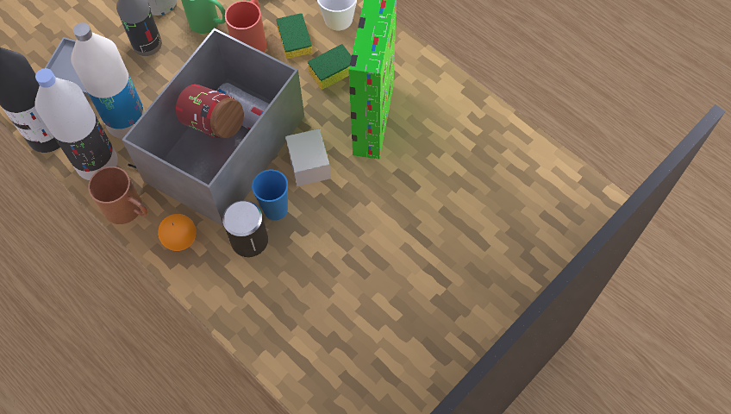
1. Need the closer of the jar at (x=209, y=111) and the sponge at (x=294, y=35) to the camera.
The jar.
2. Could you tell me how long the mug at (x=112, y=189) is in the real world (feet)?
0.4 feet.
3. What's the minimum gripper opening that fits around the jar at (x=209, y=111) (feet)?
0.3 feet.
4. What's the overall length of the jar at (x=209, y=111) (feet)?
0.4 feet.
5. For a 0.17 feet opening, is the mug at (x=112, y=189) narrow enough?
No.
